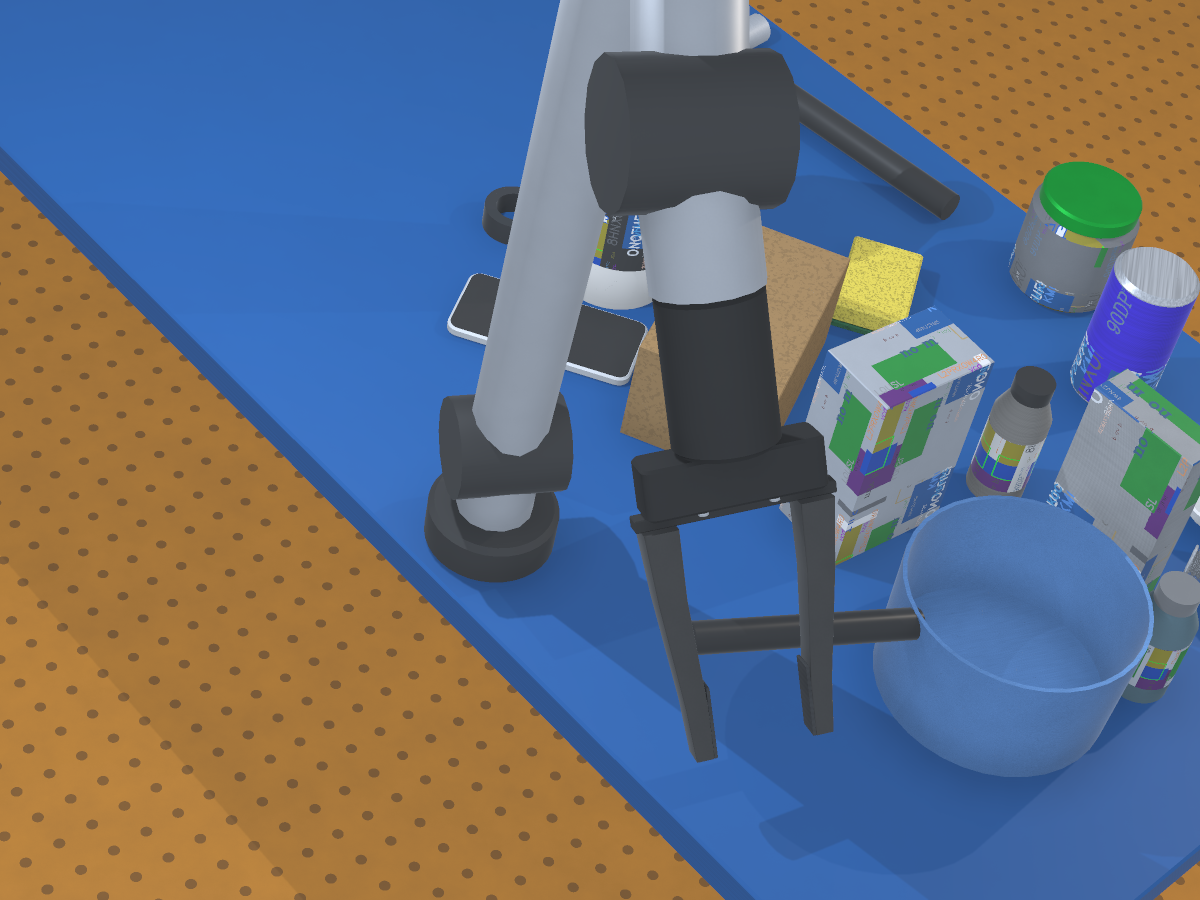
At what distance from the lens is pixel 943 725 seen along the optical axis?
5.040ft

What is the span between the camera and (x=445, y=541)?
62.41 inches

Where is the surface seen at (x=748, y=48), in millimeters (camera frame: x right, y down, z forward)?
(65, -175, 1015)

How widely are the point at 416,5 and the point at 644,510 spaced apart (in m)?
1.09

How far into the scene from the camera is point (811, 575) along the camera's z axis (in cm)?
108.2

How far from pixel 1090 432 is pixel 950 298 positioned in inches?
12.02

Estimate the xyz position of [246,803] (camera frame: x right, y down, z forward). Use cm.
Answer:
(-32.9, 32.9, 217.1)

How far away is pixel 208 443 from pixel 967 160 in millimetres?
1109

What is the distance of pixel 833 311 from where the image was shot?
1.79 meters

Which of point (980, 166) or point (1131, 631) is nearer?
point (1131, 631)

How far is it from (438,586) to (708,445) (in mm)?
592

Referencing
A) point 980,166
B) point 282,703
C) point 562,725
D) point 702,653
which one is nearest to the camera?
point 702,653

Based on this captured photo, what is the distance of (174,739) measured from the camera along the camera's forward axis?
86.94 inches

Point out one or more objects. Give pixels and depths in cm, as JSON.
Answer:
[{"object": "bottle", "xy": [1013, 435], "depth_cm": 167.8}, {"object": "box", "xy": [1132, 471], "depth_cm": 159.0}]

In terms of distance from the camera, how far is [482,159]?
6.287ft

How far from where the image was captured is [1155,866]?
4.987 feet

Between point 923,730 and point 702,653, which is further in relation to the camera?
point 923,730

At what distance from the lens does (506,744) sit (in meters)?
2.26
